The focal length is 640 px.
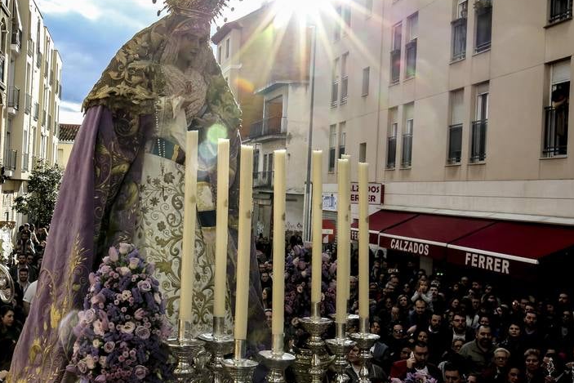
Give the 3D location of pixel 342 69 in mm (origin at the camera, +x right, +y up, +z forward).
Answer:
(2190, 5022, 26737)

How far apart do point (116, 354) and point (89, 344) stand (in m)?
0.13

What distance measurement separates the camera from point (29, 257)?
13.1m

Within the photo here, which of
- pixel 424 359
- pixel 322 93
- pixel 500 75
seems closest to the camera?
pixel 424 359

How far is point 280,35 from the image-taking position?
41620mm

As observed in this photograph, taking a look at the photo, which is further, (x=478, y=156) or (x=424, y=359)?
(x=478, y=156)

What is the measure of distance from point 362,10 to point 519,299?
50.0ft

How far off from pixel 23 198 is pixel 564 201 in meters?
21.8

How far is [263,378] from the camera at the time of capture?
415 cm

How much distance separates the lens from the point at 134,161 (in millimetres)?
3835

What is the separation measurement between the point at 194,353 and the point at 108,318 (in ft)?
1.31

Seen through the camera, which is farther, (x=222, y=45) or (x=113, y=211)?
(x=222, y=45)

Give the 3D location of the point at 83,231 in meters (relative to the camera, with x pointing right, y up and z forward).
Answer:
(-1.13, -0.22, 3.45)

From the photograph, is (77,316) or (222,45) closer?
(77,316)

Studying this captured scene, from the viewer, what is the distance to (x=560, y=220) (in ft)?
43.2

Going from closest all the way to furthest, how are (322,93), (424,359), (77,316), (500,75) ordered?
(77,316) → (424,359) → (500,75) → (322,93)

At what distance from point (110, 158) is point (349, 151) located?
22.1 m

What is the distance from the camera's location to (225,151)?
2555mm

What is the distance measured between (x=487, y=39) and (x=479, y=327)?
31.1 ft

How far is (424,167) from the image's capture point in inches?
757

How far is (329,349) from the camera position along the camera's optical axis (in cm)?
295

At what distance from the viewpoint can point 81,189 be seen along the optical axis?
11.5 feet

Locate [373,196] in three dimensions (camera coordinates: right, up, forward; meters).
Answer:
(2.81, -0.15, 22.21)
